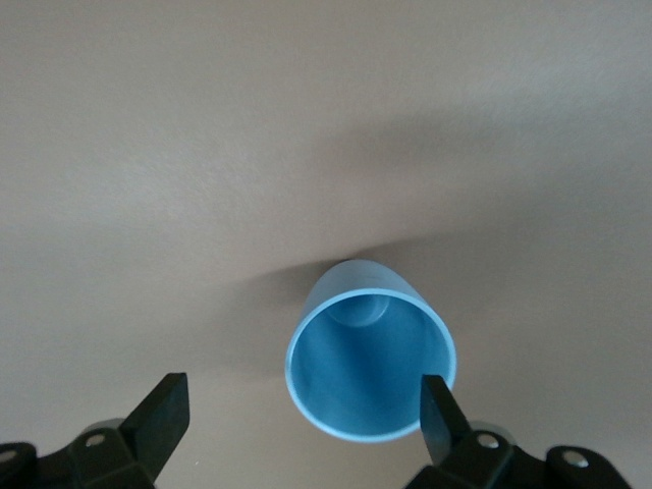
**Please report the left/right offset of the blue cup from the gripper. Use mm.**
Something like 34 mm to the right.

**How far in front of the tool tip does the blue cup sit along the gripper's pointing direction, ignoring sideways offset? Use mm.**
Approximately 95 mm.

